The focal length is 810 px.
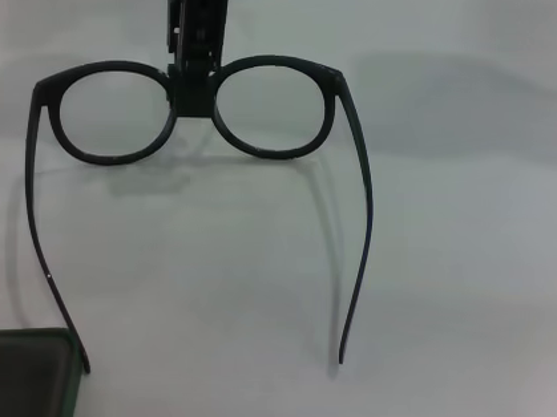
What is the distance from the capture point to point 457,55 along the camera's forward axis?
1.658 feet

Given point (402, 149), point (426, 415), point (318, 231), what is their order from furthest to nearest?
point (402, 149)
point (318, 231)
point (426, 415)

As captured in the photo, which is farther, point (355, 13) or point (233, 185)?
point (355, 13)

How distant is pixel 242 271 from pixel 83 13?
305mm

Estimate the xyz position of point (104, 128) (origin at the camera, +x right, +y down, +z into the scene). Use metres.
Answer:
(-0.094, -0.044, 0.433)

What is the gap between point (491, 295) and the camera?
12.82 inches

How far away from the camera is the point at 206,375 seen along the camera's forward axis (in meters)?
0.291

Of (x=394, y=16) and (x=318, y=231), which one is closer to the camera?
(x=318, y=231)

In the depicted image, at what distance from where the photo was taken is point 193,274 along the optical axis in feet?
1.099

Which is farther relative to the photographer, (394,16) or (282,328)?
(394,16)

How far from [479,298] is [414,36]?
252mm

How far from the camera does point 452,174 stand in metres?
0.396

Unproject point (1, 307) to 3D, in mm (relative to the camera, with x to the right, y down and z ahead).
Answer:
(-109, 39, 319)

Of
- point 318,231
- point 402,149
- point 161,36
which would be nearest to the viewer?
point 318,231

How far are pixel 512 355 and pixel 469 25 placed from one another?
0.302 m

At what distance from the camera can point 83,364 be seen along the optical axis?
0.964 ft

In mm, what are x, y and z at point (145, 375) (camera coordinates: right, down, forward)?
(-48, 60, 291)

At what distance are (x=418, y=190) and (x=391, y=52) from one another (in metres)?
0.154

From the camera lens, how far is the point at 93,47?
0.517m

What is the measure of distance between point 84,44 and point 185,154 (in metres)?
0.157

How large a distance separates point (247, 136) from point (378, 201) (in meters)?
0.086

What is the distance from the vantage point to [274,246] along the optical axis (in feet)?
1.150

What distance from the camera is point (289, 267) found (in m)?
0.339
